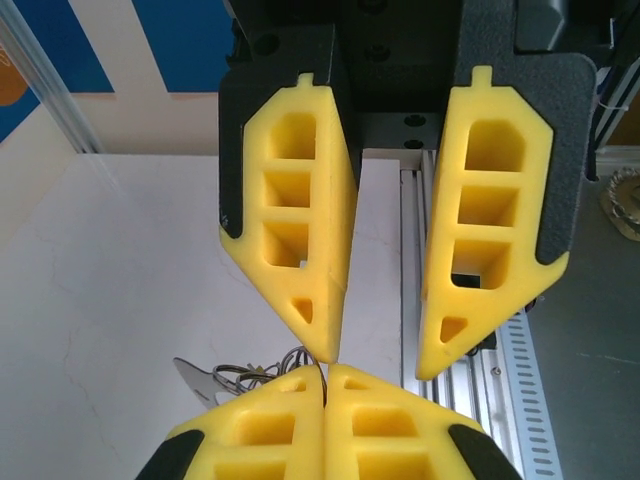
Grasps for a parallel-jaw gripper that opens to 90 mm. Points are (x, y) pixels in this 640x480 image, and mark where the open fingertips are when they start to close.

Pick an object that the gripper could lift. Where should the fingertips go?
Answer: [[185, 397], [208, 366]]

